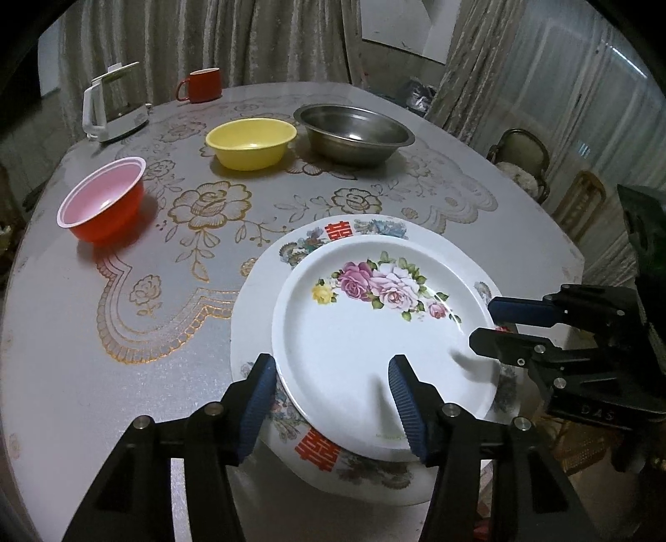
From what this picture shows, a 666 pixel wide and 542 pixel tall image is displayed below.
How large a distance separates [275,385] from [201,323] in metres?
0.087

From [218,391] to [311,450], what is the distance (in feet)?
0.251

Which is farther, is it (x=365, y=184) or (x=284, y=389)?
(x=365, y=184)

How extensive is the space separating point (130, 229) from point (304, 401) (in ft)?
0.812

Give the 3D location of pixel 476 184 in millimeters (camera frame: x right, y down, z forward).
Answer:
(263, -193, 382)

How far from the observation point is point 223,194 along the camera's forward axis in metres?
0.250

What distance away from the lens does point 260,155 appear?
0.253 metres

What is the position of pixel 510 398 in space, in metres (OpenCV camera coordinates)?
(0.118, 0.070, 0.128)

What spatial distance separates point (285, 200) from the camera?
0.844ft

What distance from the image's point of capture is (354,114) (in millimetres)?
360

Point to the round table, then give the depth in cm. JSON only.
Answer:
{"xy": [124, 375], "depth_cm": 13.3}

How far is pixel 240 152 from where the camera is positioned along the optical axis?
0.239 metres

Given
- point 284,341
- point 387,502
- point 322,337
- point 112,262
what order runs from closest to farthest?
point 387,502 < point 284,341 < point 322,337 < point 112,262

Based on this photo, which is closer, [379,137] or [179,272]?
[179,272]

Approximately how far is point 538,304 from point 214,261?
25.1 cm

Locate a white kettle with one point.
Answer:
(112, 104)

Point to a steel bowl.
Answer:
[354, 133]

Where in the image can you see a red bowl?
(104, 204)

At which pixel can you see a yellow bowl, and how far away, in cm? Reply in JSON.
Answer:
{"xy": [252, 141], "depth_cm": 31.3}

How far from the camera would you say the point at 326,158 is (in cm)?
32.6

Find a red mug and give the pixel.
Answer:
(200,85)

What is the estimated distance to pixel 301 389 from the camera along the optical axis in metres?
0.124

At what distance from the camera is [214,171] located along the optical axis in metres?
0.274
